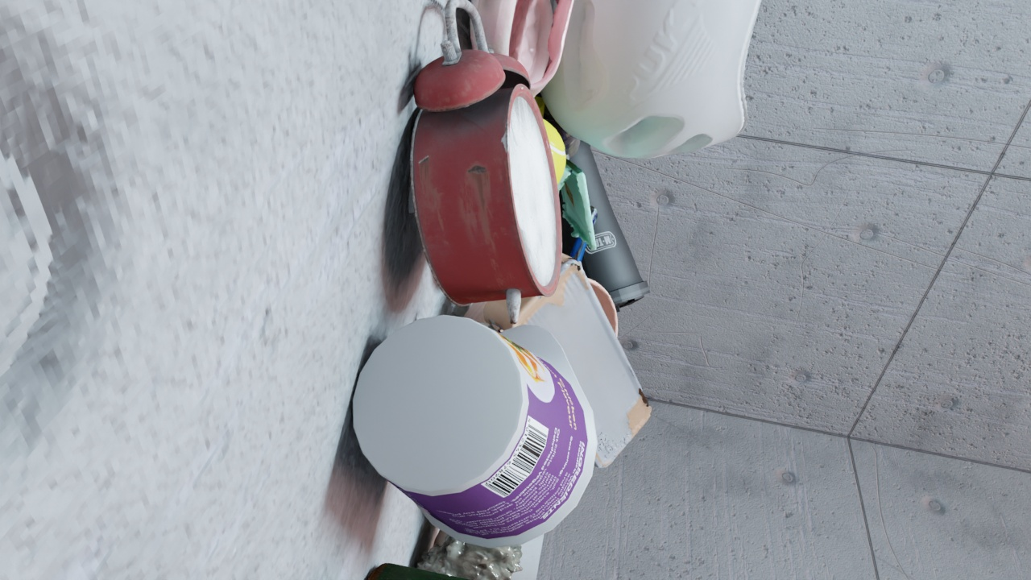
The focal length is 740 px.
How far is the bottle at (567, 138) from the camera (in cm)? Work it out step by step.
Opposite edges: (538, 94), (575, 155)
Physical size across the view: about 7.8 cm
Size in the image = sqrt((575 - 538)^2 + (155 - 94)^2) = 71 px
Distance from the camera = focal length * physical size / size in the image = 740 * 7.8 / 71 = 81.3 cm
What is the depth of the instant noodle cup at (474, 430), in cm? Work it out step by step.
Opposite edges: (353, 429), (594, 429)
Physical size across the view: about 12.8 cm
Size in the image = 594 - 353 = 241 px
Distance from the camera = focal length * physical size / size in the image = 740 * 12.8 / 241 = 39.3 cm
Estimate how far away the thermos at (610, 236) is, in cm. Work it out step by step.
Opposite edges: (569, 149), (633, 302)
Physical size across the view: about 20.9 cm
Size in the image = sqrt((633 - 569)^2 + (302 - 149)^2) = 166 px
Distance from the camera = focal length * physical size / size in the image = 740 * 20.9 / 166 = 93.2 cm
